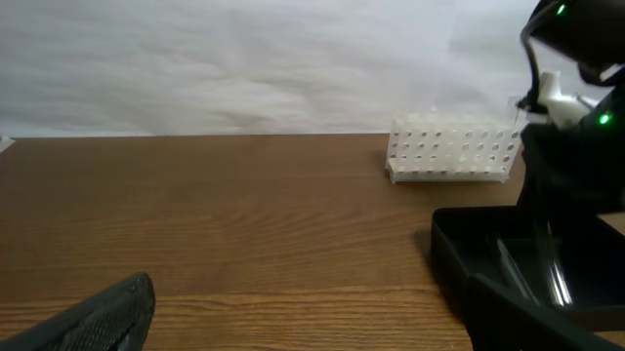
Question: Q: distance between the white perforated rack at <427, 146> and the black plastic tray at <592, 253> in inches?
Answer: 8.6 inches

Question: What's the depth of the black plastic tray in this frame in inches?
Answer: 13.5 inches

